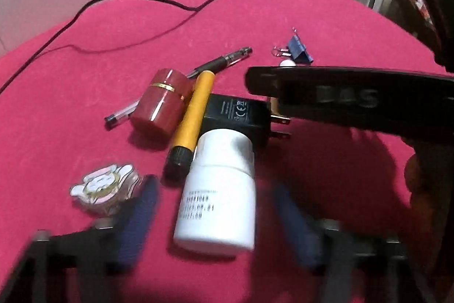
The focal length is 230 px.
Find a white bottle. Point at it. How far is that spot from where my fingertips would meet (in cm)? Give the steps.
Where the fingertips would meet: pixel (214, 185), depth ≈ 13.1 cm
White bottle: pixel (218, 198), depth ≈ 9.0 cm
Ahead = object depth − fingertip depth = 9.0 − 13.1 = -4.1 cm
Right of the fingertips ≈ 0.2 cm
Down from the fingertips ≈ -0.5 cm
Straight-line distance = √(ahead² + right² + down²) = √((-4.1)² + 0.2² + (-0.5)²) = 4.1 cm
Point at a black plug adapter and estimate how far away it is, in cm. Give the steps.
Pixel: (237, 115)
Edge pixels: (204, 113), (270, 128)
Size in pixels = √((270 − 204)² + (128 − 113)²) = 68 px
Real size ≈ 4.1 cm
Depth = focal length × real size / size in pixels = 230 × 4.1 / 68 = 13.9 cm
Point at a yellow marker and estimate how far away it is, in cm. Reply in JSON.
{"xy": [191, 121], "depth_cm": 13.3}
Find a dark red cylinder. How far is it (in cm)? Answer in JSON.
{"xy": [162, 102], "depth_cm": 13.3}
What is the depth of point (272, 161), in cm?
14.4
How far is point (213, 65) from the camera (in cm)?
18.9
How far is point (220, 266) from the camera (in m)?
0.103
